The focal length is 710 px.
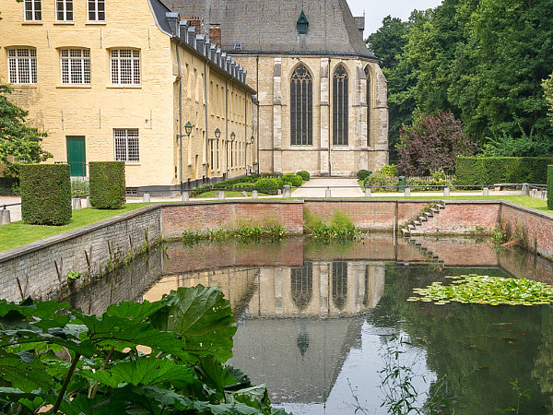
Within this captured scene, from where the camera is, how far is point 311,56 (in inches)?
1973

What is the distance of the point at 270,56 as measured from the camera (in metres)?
50.4

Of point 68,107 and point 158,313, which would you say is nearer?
point 158,313

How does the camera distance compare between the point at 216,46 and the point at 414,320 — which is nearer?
the point at 414,320

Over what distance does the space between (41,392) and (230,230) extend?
78.6 feet

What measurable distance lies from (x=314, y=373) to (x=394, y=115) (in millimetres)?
52287

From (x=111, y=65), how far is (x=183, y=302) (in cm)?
2896

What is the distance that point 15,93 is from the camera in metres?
30.6

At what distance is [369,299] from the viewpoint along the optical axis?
16.2 metres

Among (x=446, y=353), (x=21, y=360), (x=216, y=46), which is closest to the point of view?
(x=21, y=360)

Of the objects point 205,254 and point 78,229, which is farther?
point 205,254

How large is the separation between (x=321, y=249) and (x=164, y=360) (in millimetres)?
21358

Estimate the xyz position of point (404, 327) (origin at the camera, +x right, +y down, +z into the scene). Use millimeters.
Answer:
(2430, 2277, 13170)

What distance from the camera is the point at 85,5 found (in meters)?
30.4

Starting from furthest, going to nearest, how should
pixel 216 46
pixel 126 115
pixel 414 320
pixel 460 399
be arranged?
1. pixel 216 46
2. pixel 126 115
3. pixel 414 320
4. pixel 460 399

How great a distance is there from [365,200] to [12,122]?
13.1 meters

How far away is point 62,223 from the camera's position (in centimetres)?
1901

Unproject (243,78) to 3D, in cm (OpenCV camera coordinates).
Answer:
(-175, -823, 4794)

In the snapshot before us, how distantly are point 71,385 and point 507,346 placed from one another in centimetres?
1016

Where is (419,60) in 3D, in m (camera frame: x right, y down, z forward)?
(9.52, -9.64, 46.36)

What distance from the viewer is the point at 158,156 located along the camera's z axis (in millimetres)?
30441

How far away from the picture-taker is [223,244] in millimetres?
24735

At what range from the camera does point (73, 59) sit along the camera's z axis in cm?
3079
